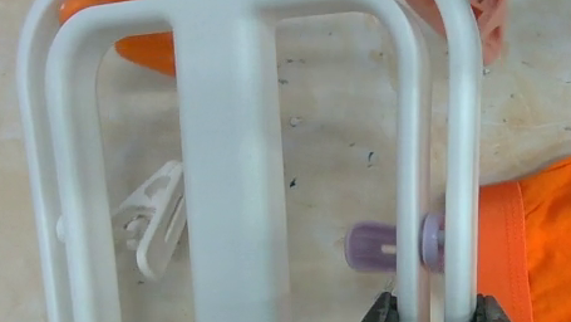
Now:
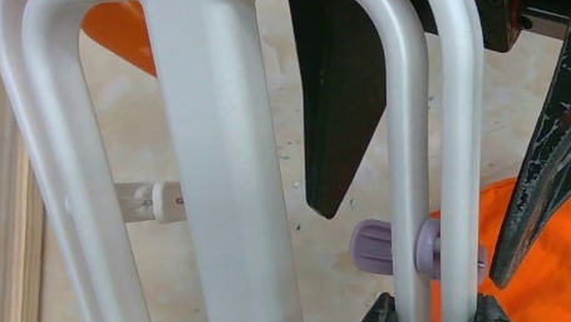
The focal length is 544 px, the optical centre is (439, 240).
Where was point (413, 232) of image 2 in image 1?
moved
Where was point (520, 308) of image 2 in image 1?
out of view
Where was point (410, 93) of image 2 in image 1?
moved
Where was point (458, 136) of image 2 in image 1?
moved
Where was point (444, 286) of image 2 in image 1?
moved
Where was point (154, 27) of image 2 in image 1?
moved
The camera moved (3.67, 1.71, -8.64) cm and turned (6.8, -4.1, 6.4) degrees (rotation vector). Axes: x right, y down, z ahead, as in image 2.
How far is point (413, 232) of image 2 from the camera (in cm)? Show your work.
Same point in image 1: it moved, so can't triangulate
Estimated depth: about 12.1 cm
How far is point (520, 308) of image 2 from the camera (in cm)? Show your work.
Same point in image 1: out of view, so can't triangulate
Estimated depth: about 29.5 cm
